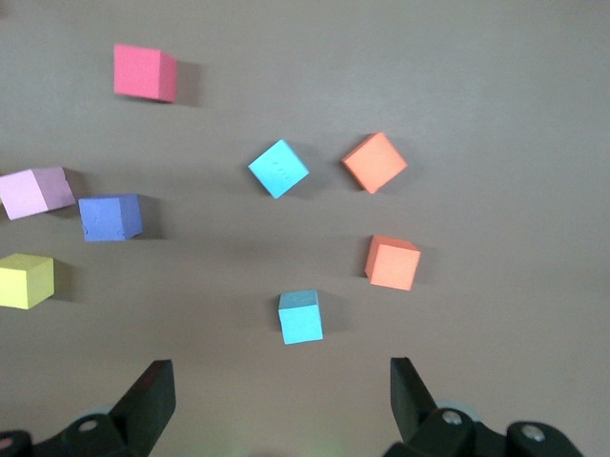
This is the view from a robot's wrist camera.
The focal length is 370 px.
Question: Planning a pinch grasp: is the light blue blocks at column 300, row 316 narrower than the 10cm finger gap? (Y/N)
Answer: Y

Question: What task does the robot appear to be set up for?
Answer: Picking up or sorting blocks

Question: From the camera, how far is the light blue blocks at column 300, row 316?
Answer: 55.1cm

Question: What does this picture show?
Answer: Several colourful blocks are scattered on a plain grey surface, with two black gripper fingers visible at the bottom edge.

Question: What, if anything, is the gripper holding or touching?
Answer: The gripper is open and isn't holding anything.

